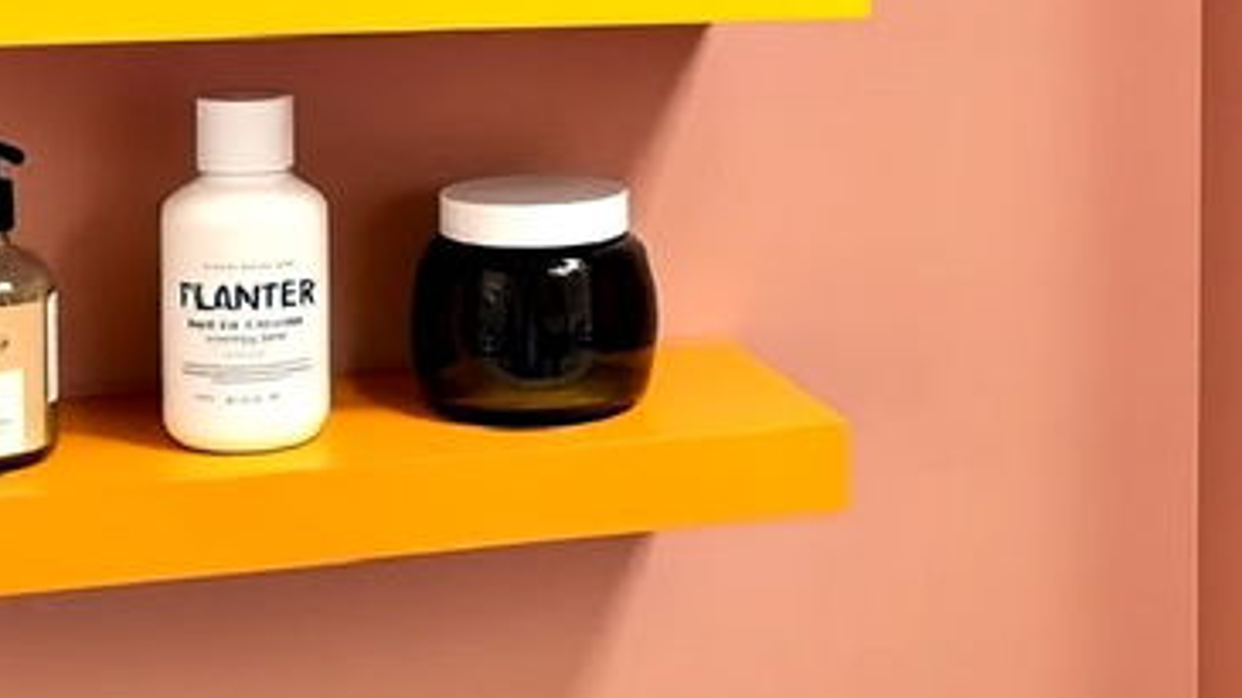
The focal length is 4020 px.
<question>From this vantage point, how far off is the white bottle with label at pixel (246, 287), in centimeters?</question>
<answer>I'd estimate 188.6 cm.</answer>
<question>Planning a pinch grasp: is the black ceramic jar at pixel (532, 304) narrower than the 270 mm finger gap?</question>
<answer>Yes.</answer>
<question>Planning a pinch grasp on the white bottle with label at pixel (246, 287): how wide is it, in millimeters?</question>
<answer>75 mm wide.</answer>
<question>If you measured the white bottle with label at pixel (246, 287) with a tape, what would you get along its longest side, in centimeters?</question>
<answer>Estimated 16.8 cm.</answer>
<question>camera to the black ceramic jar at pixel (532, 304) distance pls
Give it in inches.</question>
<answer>Roughly 75.7 in.</answer>
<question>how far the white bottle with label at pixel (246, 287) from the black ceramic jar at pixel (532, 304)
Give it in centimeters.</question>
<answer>Roughly 13.7 cm in a straight line.</answer>
